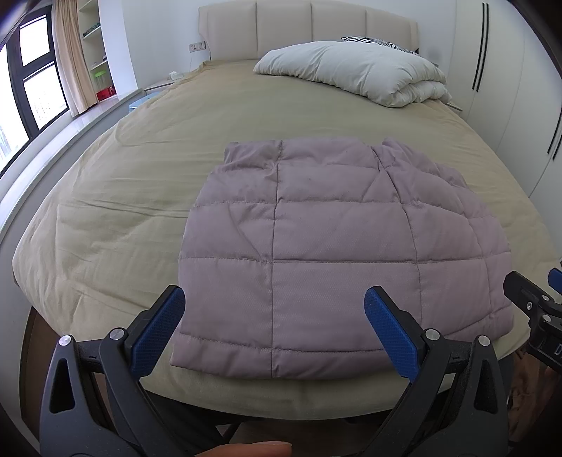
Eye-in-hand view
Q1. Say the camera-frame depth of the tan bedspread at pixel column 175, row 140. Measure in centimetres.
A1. It's 51.9 cm away.

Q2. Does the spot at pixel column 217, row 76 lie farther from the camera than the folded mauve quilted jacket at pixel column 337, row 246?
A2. yep

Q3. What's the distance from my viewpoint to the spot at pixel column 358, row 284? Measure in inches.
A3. Around 6.8 in.

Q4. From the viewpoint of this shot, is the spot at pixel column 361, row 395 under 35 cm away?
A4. yep

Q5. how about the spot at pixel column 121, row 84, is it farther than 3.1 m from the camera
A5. nope

